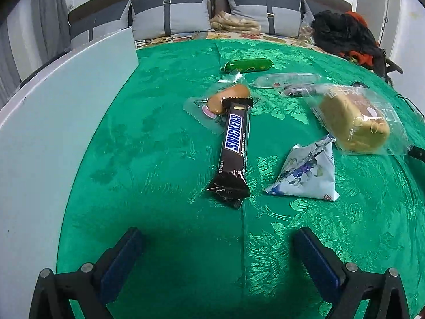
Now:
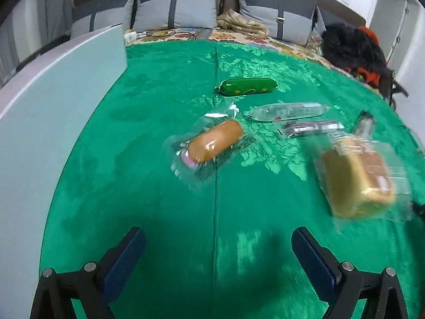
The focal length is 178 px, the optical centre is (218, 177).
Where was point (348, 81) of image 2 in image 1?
[340, 61]
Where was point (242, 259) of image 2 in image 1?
[265, 177]
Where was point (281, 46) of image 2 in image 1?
[275, 39]
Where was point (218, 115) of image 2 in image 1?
[228, 81]
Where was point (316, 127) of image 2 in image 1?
[311, 88]
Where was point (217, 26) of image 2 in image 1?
[212, 28]
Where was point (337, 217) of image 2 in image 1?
[341, 149]
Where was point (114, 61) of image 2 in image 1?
[128, 57]
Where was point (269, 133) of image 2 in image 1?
[271, 95]
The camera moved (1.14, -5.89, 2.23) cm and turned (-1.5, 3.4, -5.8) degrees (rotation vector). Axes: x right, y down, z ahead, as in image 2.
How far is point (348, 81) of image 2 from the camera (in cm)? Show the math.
In image 1: (340, 61)
Lens distortion: too large to triangulate
Depth by eye ~ 40.6 cm
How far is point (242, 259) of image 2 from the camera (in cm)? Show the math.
In image 1: (265, 177)
Lens distortion: too large to triangulate
Depth by eye ~ 11.7 cm
